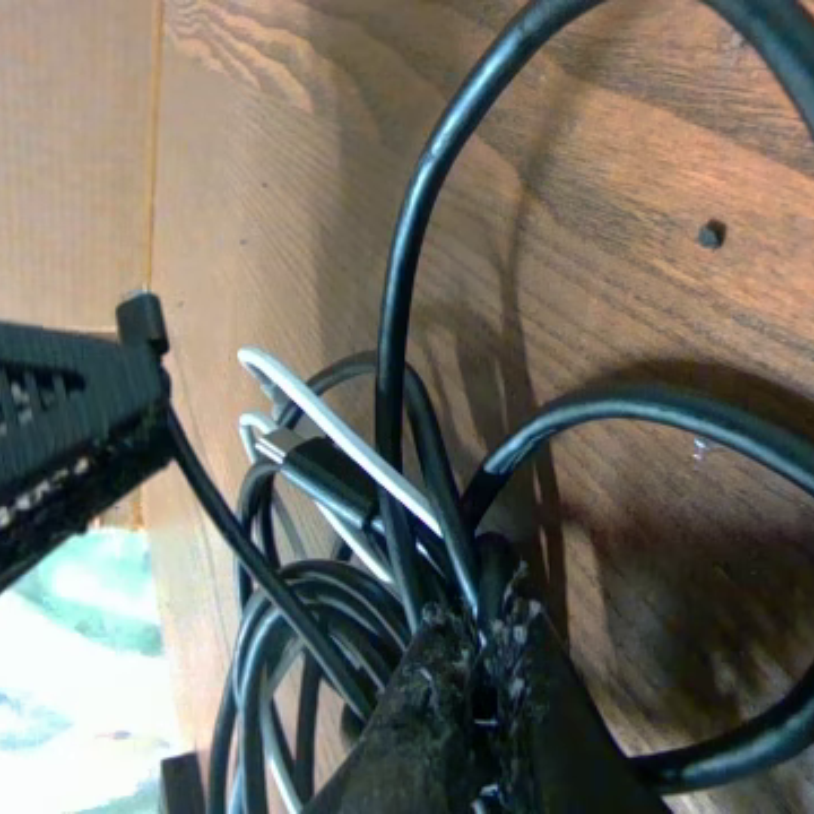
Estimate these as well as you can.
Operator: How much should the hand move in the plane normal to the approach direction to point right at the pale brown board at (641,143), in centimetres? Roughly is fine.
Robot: Right: 2 cm, up: 6 cm.
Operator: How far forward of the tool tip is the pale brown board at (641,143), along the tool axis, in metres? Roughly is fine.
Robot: 0.03 m.
